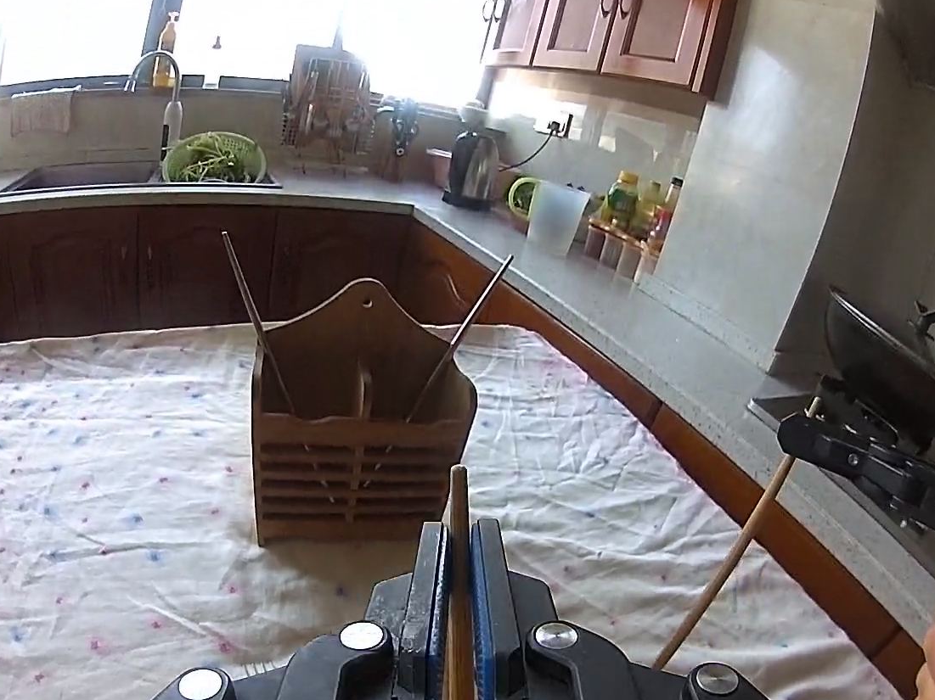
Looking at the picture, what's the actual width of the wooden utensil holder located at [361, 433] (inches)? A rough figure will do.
Approx. 6 inches.
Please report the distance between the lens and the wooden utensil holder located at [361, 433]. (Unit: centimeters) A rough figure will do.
Approx. 33 centimeters.
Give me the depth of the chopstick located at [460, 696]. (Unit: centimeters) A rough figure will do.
Approx. 11 centimeters.
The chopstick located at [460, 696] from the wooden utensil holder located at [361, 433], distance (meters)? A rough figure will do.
Approx. 0.24 meters.
